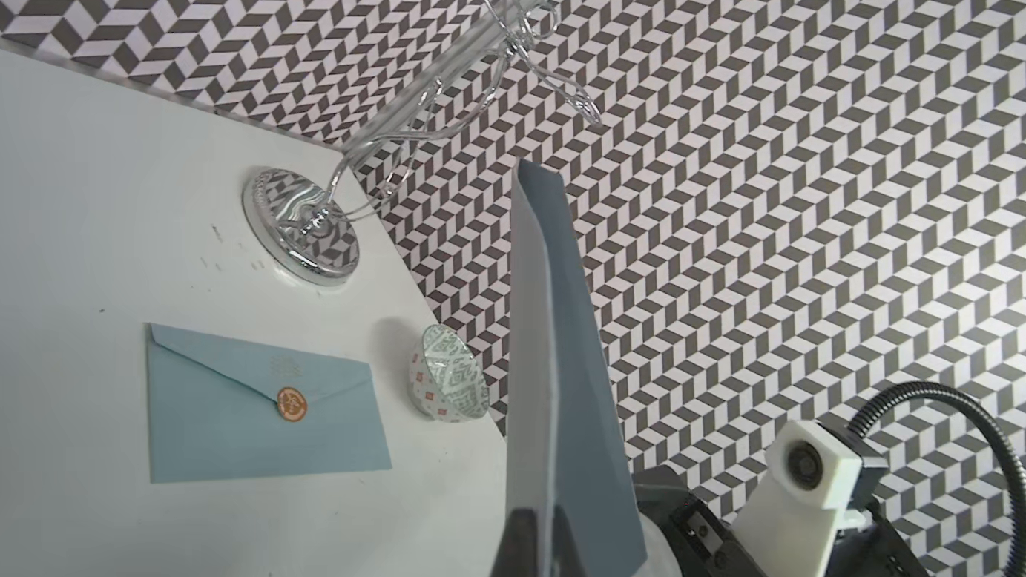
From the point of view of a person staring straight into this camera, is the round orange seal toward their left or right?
right
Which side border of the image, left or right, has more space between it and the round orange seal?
right
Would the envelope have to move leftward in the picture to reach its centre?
no
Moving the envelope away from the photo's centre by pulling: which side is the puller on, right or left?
left
